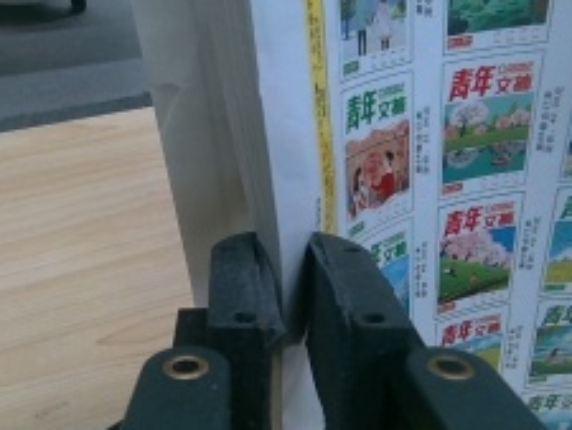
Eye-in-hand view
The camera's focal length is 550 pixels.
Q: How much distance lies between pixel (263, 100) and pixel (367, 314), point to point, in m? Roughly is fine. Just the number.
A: 0.04
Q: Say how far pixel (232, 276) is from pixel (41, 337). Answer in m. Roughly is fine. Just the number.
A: 0.19
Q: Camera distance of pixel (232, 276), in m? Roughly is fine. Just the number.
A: 0.09
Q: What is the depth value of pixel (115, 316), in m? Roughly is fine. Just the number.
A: 0.26
